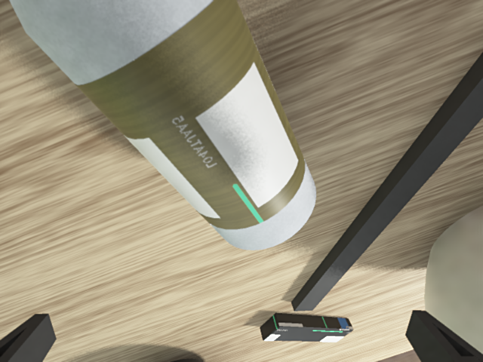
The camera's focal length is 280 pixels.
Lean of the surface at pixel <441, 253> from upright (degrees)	40°
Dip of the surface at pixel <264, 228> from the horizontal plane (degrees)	1°
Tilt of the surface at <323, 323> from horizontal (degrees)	90°
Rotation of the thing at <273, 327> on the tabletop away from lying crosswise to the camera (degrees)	30°
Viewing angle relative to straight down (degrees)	41°
